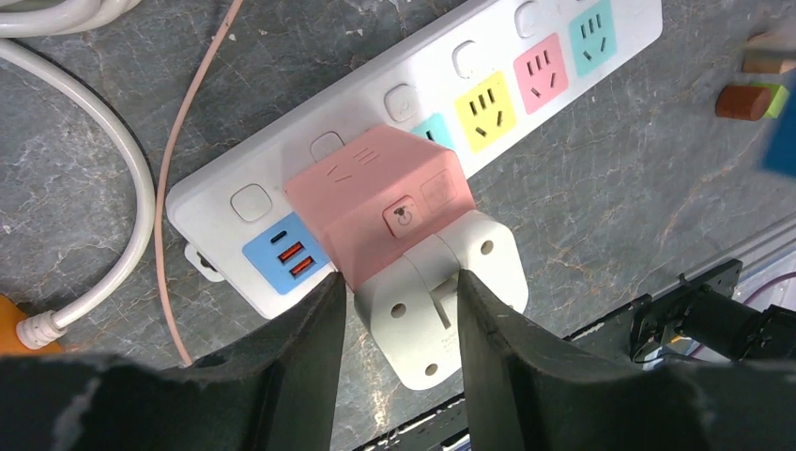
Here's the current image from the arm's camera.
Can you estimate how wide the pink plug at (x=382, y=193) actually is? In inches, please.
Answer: Close to 2.2in.
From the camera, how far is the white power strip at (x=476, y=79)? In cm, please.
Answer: Around 20.9cm.
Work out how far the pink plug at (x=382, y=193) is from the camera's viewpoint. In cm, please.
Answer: That's 14.0cm.
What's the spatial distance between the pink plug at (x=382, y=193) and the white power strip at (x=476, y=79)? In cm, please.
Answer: 10.4cm
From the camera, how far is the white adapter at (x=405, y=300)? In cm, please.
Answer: 14.0cm.
